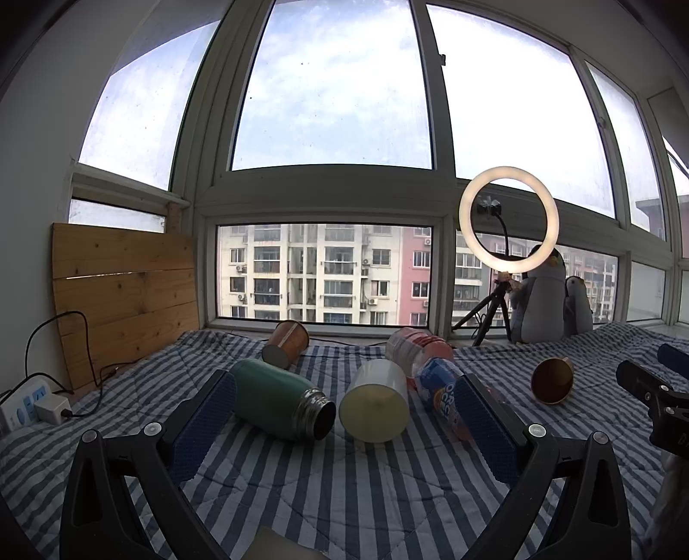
Query: What is the depth value of the point at (x=375, y=458), in centimeters?
Result: 23.7 cm.
Query: How much more distant from the viewpoint is the point at (x=419, y=179) than the cream cylindrical cup at (x=374, y=400), in centimeters?
Result: 39.2 cm.
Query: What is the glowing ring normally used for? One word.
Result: Lighting
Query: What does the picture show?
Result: A robot gripper's view of cups and bottles lying on a striped cloth by large windows, with a lit ring light and penguin plush toys behind them.
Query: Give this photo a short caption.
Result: Cups and bottles by the window
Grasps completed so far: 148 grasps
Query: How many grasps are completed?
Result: 148 grasps
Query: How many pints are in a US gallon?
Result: There are 8 pints in a US gallon.
